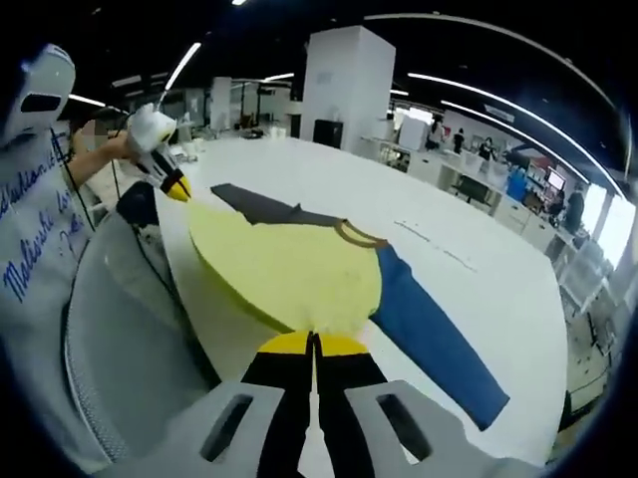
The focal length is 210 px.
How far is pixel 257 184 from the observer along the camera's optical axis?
27.93 inches

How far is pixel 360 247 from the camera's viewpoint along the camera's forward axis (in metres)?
0.464

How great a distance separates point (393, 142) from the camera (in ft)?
7.669

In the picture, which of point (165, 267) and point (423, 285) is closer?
point (165, 267)

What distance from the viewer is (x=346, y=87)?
7.740 ft

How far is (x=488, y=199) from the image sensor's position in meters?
2.304

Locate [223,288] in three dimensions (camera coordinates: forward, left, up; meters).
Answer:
(0.325, 0.153, -0.081)

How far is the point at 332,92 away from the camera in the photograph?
2536 millimetres

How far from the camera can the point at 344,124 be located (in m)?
2.651

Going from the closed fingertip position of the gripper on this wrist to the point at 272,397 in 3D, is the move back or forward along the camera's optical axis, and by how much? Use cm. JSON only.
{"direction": "back", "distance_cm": 7.4}

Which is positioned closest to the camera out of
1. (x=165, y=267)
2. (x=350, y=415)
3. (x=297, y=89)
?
(x=350, y=415)

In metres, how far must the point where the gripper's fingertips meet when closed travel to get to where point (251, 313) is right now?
0.209

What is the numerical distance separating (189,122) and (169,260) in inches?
232.86

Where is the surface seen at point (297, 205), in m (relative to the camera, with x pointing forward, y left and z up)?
(0.571, 0.048, 0.094)

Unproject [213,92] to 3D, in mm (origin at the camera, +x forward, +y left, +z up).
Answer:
(4283, 2803, 4105)

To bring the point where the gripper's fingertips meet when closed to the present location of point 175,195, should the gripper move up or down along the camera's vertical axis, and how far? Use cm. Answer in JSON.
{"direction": "up", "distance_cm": 13.7}

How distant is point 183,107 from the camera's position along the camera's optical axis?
4081 mm

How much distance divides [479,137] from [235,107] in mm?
7048

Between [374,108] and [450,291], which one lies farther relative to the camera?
[374,108]

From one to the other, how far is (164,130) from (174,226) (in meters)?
0.282

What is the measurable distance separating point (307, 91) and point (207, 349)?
3.666 meters

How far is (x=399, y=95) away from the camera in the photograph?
5104 millimetres

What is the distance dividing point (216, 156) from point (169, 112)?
212.10 inches

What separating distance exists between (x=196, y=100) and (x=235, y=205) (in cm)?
604.2

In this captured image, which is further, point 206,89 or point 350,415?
point 206,89

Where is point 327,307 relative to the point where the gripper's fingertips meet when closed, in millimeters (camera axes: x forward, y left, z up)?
(196, -8, -52)

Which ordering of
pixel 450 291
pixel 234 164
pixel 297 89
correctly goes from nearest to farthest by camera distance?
pixel 450 291 < pixel 234 164 < pixel 297 89
